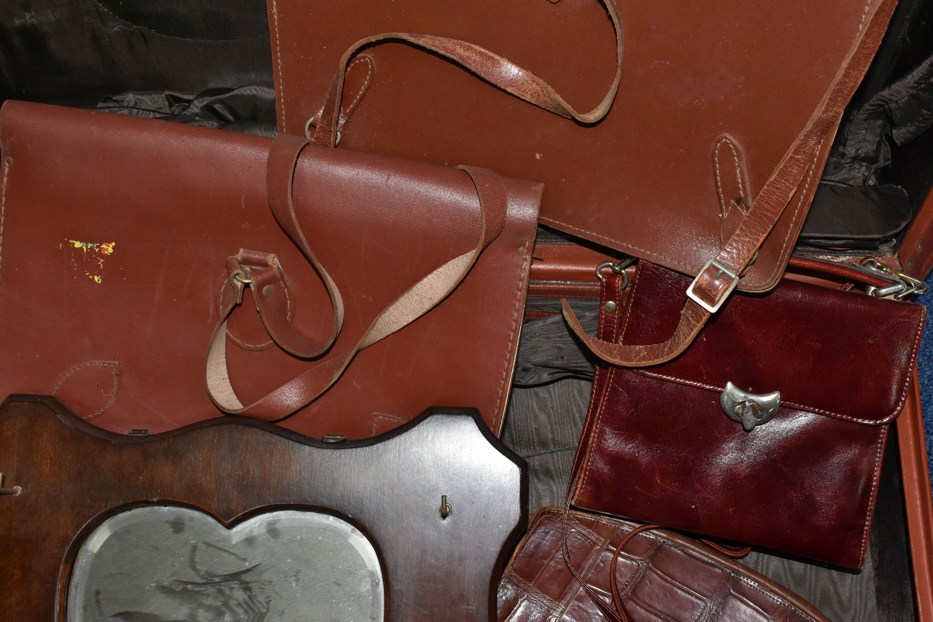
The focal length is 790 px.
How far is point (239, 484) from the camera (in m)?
0.572
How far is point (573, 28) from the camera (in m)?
0.577
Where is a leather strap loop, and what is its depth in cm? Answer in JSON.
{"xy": [375, 330], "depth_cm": 58.5}
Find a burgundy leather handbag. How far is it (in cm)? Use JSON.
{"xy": [747, 412], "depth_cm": 62.2}
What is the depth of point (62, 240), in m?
0.600
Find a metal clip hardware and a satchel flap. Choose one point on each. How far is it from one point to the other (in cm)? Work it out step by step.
Metal clip hardware: at (896, 280), depth ≈ 62.8 cm
Satchel flap: at (786, 345), depth ≈ 61.7 cm
Offset across the image ≈ 10.5 cm
Depth offset = 62.8 − 61.7 = 1.1 cm
Straight-line distance = √(offset across the image² + depth offset²) = √(10.5² + 1.1²) = 10.6 cm
